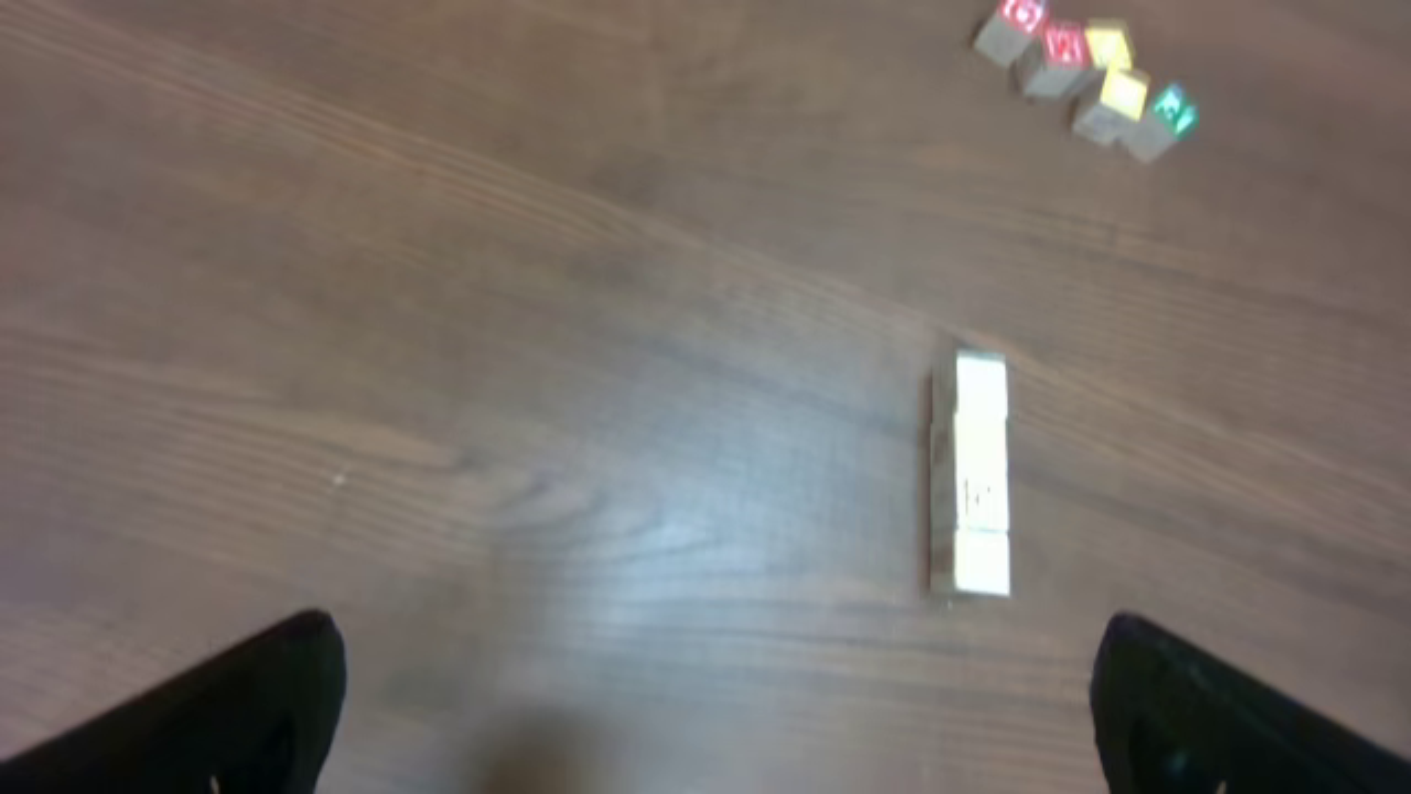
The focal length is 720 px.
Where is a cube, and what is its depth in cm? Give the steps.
Location: (1114, 100)
Edges: (1080, 99), (1140, 112)
Size in the image = √((1140 - 1080)² + (112 - 99)²) = 61 px
Real size ≈ 3.8 cm
Distance = focal length × real size / size in the image = 720 × 3.8 / 61 = 44.9 cm
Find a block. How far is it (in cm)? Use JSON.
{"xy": [1169, 122], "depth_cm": 45.9}
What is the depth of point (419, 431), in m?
0.35
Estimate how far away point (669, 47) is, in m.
0.44
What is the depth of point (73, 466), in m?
0.32
